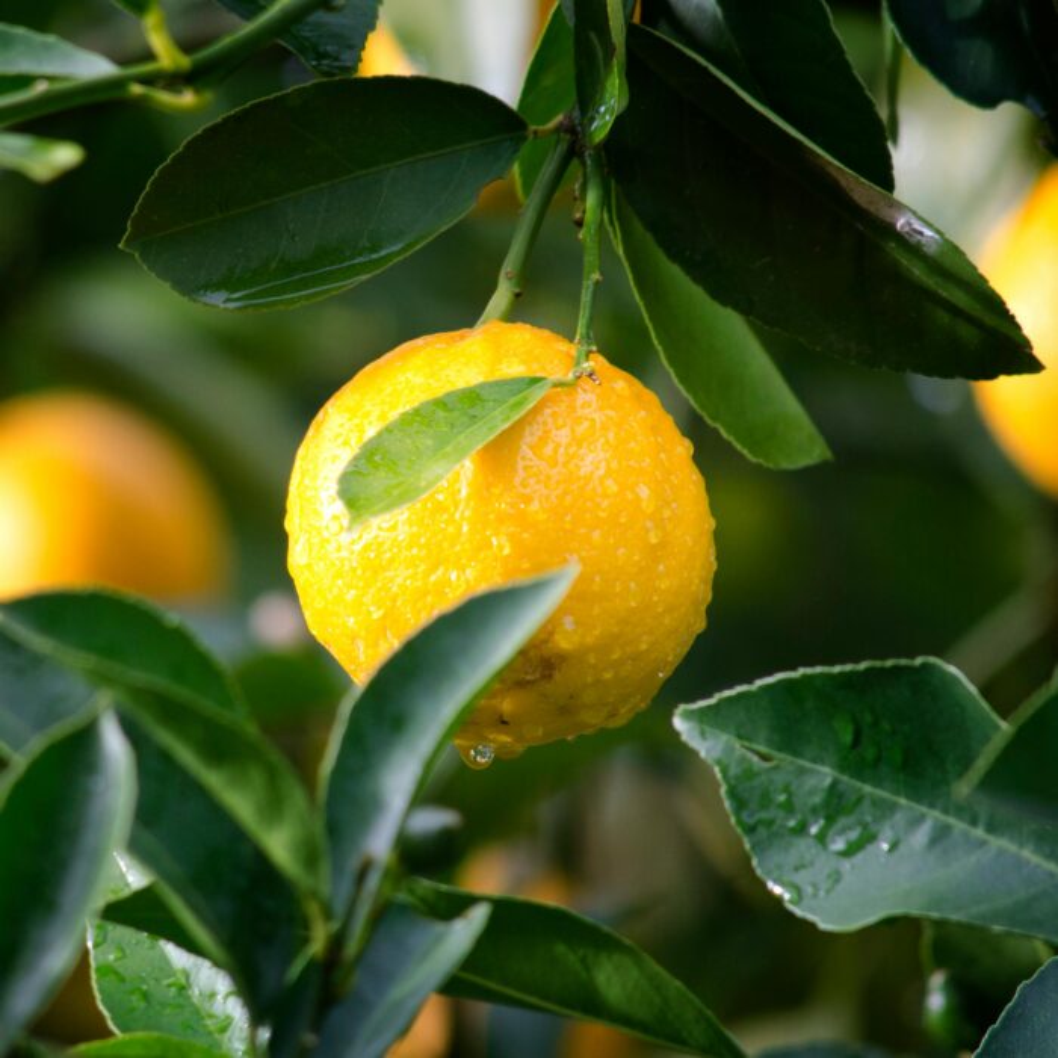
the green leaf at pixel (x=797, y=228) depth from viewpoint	0.423m
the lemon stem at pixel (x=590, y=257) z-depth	0.410m
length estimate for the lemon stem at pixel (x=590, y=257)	0.033m
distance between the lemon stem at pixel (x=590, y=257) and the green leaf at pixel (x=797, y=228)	0.035m
